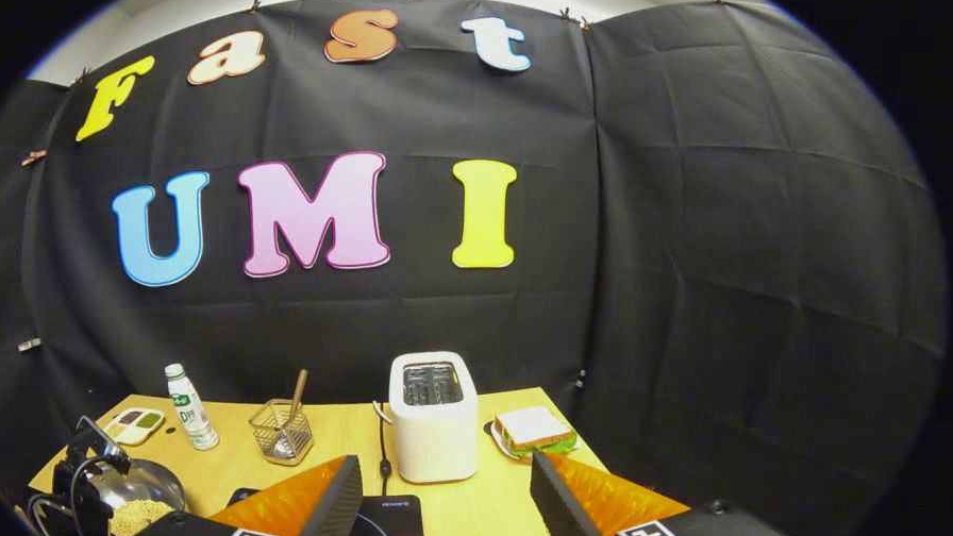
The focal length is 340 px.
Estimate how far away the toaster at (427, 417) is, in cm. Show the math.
Physical size ≈ 11.6 cm
Edges: (393, 420), (478, 413)
Size in pixels = √((478 − 393)² + (420 − 413)²) = 85 px
Depth = focal length × physical size / size in pixels = 340 × 11.6 / 85 = 46.4 cm
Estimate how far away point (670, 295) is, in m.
0.731
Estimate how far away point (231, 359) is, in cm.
81.8
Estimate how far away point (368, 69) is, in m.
0.704
